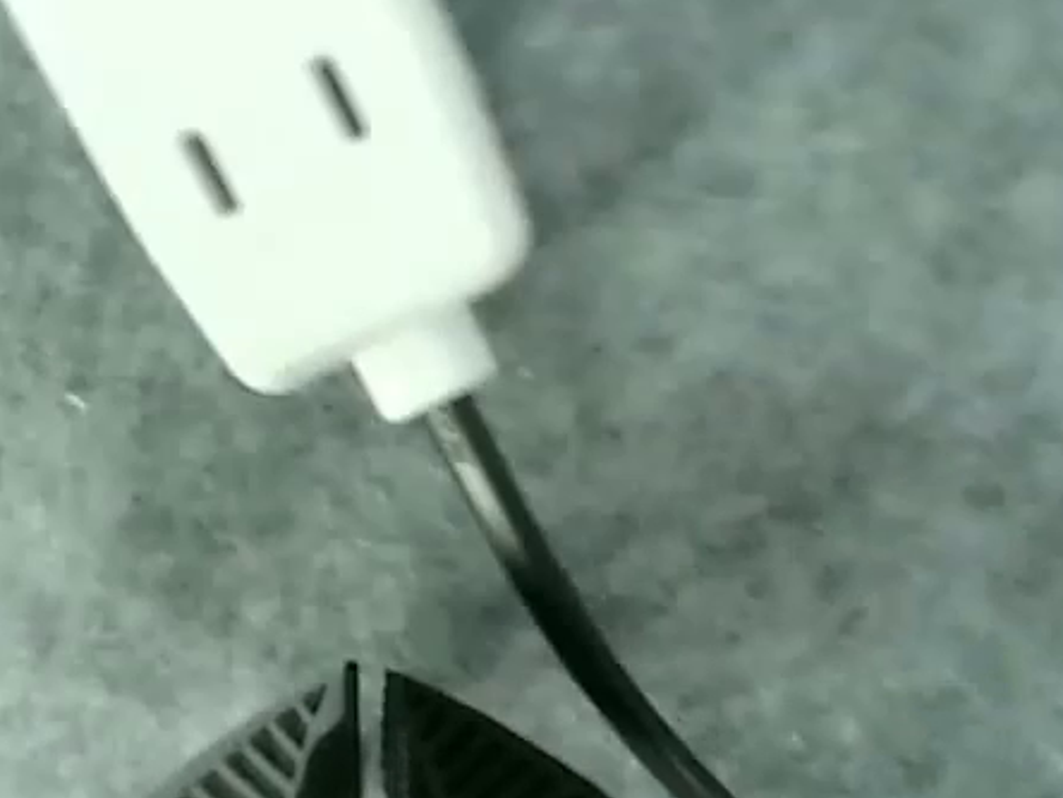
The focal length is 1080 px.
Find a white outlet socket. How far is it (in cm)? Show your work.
Position in the image: (281, 173)
Edges: (130, 226), (459, 38)
Size in the image = √((459 − 130)² + (226 − 38)²) = 379 px
Real size ≈ 3.1 cm
Depth = focal length × real size / size in the image = 1080 × 3.1 / 379 = 8.8 cm
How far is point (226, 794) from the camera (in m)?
0.099
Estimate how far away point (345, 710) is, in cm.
11.3
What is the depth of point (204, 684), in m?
0.127
